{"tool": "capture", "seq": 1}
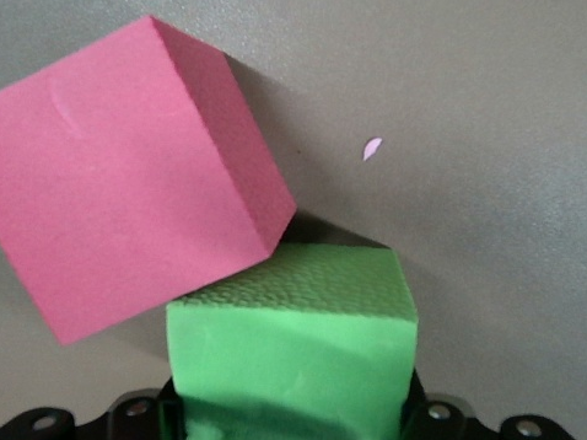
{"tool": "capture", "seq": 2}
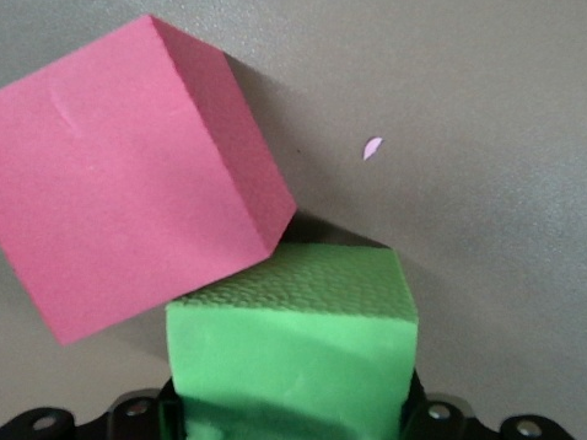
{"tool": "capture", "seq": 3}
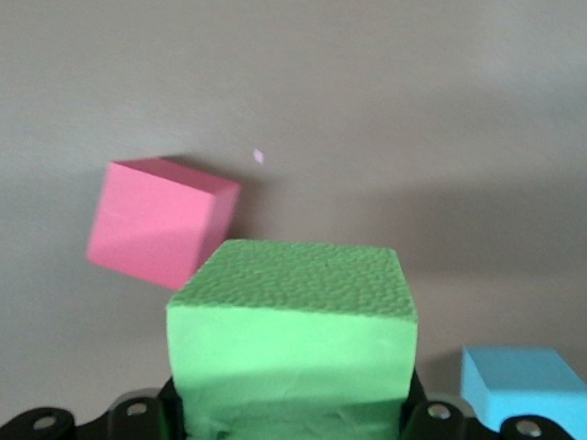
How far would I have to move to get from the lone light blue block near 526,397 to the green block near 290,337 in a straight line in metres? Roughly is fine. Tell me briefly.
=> ~0.22 m
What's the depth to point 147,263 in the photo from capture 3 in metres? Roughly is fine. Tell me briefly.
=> 0.27 m.
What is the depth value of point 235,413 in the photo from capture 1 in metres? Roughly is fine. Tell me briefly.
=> About 0.12 m from the camera.
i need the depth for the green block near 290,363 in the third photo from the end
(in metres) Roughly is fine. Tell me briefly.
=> Maybe 0.11 m.
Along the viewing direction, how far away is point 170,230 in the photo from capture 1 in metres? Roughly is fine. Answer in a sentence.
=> The depth is 0.11 m.
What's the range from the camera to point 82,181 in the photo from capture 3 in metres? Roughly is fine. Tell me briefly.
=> Roughly 0.33 m from the viewpoint.
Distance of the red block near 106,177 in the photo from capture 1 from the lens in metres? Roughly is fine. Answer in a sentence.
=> The camera is 0.11 m from the red block near 106,177 in the photo from capture 1.
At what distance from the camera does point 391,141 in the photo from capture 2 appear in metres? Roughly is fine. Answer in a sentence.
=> I'd say 0.16 m.
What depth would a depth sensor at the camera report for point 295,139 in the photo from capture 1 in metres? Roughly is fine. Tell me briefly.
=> Roughly 0.16 m.
